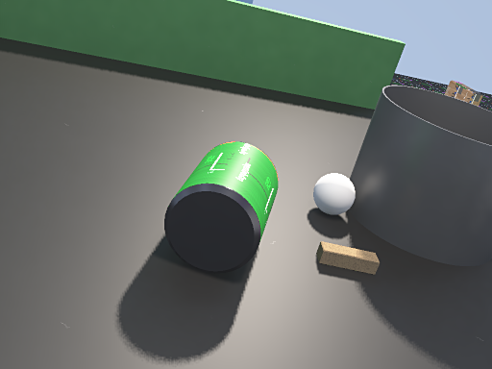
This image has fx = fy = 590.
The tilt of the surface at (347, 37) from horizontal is 90 degrees.
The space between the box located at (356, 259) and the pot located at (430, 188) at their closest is 6.2 centimeters.
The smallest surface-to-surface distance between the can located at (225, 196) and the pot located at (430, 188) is 12.0 centimeters.
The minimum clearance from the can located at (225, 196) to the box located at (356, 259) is 5.4 centimeters.
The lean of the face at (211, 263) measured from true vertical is 0 degrees.
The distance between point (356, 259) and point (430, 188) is 10.6 centimeters.
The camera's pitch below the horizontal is 24 degrees.
